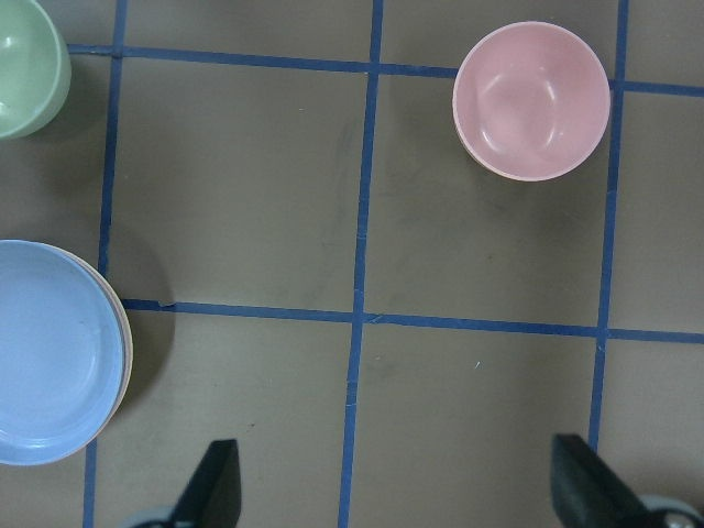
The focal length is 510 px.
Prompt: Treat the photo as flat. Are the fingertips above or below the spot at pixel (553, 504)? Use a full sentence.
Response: In the photo, the fingertips are above the spot at pixel (553, 504).

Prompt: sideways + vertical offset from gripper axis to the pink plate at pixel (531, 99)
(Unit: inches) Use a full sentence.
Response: The in-plane displacement from the gripper axis to the pink plate at pixel (531, 99) amounts to 5.9 inches to the right and 7.1 inches up.

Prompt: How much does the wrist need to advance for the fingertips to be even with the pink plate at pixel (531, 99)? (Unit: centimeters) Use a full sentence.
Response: The forward offset of the pink plate at pixel (531, 99) from the gripper's fingertips along the gripper's pointing direction is 33.9 centimeters.

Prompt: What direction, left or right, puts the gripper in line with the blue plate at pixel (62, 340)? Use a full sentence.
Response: The side of the gripper that the blue plate at pixel (62, 340) is on is the left.

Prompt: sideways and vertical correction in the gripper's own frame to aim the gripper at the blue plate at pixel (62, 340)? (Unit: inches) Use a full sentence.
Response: The sideways and vertical offset from the gripper's axis to the blue plate at pixel (62, 340) is 11.3 inches to the left and 1.8 inches down.

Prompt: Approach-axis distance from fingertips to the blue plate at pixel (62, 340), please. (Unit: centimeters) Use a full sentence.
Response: For the fingertips to be even with the blue plate at pixel (62, 340), the arm must advance 30.9 centimeters.

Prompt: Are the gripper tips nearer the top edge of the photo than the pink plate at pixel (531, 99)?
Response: No.

